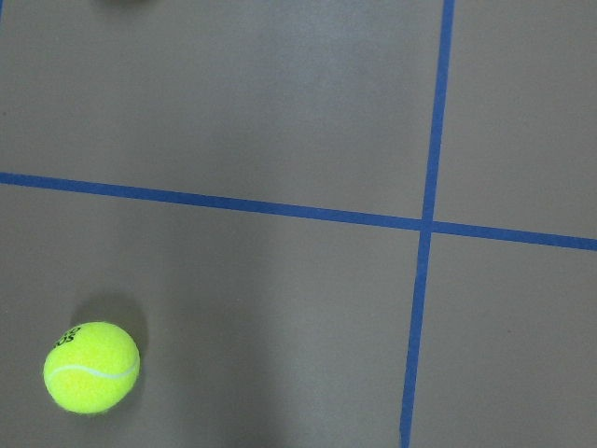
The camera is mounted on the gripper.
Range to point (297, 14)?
Somewhere near 0.382 metres.

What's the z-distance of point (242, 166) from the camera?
About 0.380 metres from the camera.

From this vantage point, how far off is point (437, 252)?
It's about 0.380 metres away.

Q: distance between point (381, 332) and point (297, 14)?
Around 0.292 metres.

